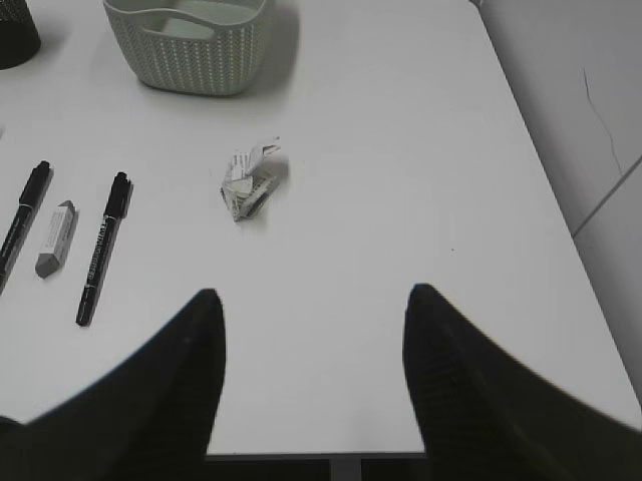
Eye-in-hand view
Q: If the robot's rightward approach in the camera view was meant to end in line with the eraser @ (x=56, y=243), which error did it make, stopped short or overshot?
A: overshot
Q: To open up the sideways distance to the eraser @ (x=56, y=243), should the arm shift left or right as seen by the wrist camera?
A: right
